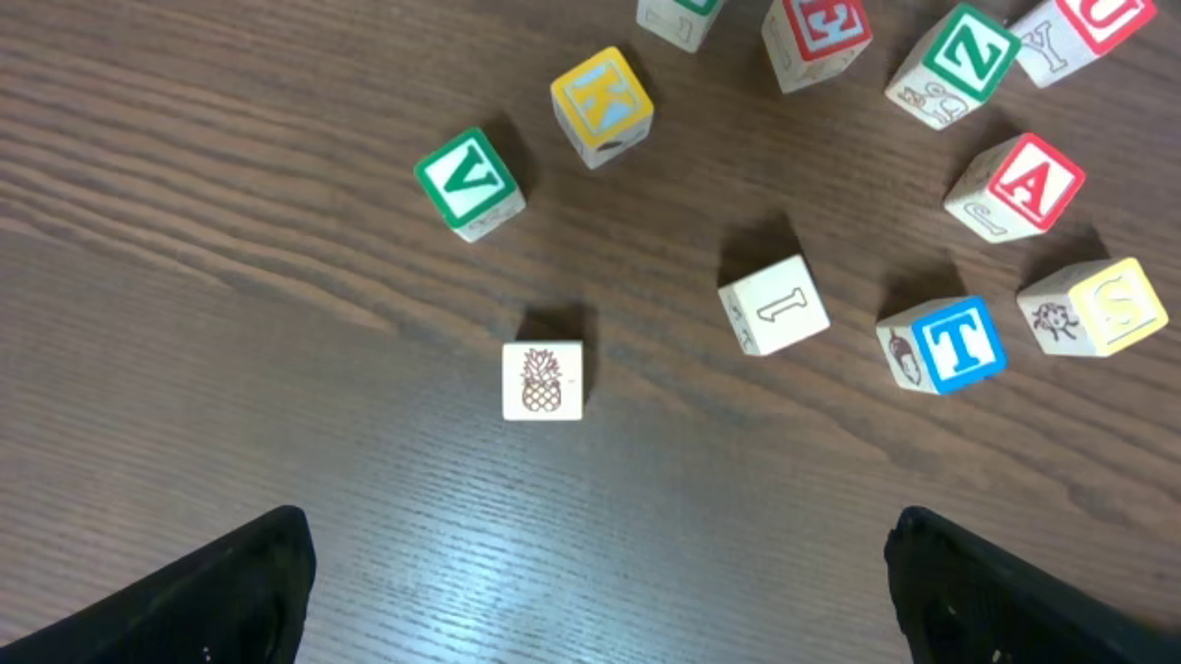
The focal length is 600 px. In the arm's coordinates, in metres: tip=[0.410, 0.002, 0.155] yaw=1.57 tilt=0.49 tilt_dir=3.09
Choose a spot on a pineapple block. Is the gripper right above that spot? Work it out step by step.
Pineapple block: at (543, 362)
Spot straight below the gripper: (582, 423)
Gap right in the picture ≈ -0.016 m
Gap up in the picture ≈ 0.027 m
Picture right, in the arm's axes = (cos(yaw), sin(yaw)) = (cos(1.57), sin(1.57)) = (0.001, 1.000)
Picture up, in the arm's axes = (-sin(yaw), cos(yaw)) = (-1.000, 0.001)
Move = gap right × picture right + gap up × picture up = -0.016 × (0.001, 1.000) + 0.027 × (-1.000, 0.001) = (-0.027, -0.016) m
New position = tip + move = (0.410, 0.002) + (-0.027, -0.016) = (0.383, -0.014) m
Distance to move = √((-0.027)² + (-0.016)²) = 0.031 m
Lined up (within 0.02 m)? 0.031 ≥ 0.02, so no
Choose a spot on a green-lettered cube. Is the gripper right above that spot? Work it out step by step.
Green-lettered cube: at (465, 177)
Spot straight below the gripper: (582, 423)
Gap right in the picture ≈ -0.046 m
Gap up in the picture ≈ 0.097 m
Picture right, in the arm's axes = (cos(yaw), sin(yaw)) = (cos(1.57), sin(1.57)) = (0.001, 1.000)
Picture up, in the arm's axes = (-sin(yaw), cos(yaw)) = (-1.000, 0.001)
Move = gap right × picture right + gap up × picture up = -0.046 × (0.001, 1.000) + 0.097 × (-1.000, 0.001) = (-0.097, -0.046) m
New position = tip + move = (0.410, 0.002) + (-0.097, -0.046) = (0.313, -0.044) m
Distance to move = √((-0.097)² + (-0.046)²) = 0.107 m
Lined up (within 0.02 m)? 0.107 ≥ 0.02, so no
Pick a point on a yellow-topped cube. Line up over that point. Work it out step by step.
Yellow-topped cube: at (604, 109)
Spot straight below the gripper: (582, 423)
Gap right in the picture ≈ 0.007 m
Gap up in the picture ≈ 0.123 m
Picture right, in the arm's axes = (cos(yaw), sin(yaw)) = (cos(1.57), sin(1.57)) = (0.001, 1.000)
Picture up, in the arm's axes = (-sin(yaw), cos(yaw)) = (-1.000, 0.001)
Move = gap right × picture right + gap up × picture up = 0.007 × (0.001, 1.000) + 0.123 × (-1.000, 0.001) = (-0.123, 0.007) m
New position = tip + move = (0.410, 0.002) + (-0.123, 0.007) = (0.287, 0.009) m
Distance to move = √((-0.123)² + 0.007²) = 0.123 m
Already lined up (within 0.02 m)? 0.123 ≥ 0.02, so no
